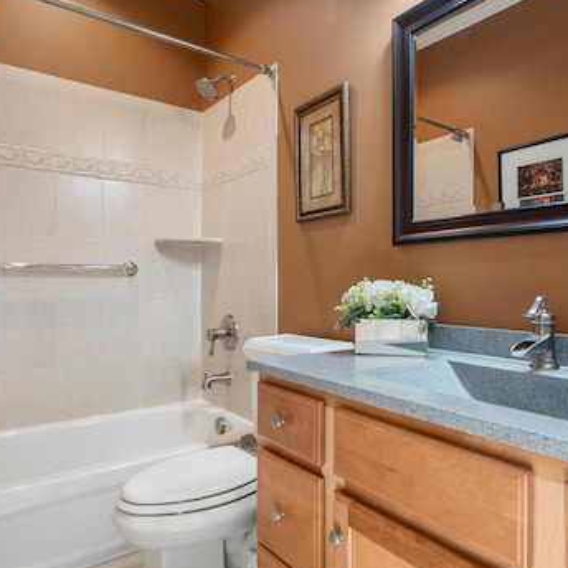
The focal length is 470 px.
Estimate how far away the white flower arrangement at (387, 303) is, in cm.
127.0
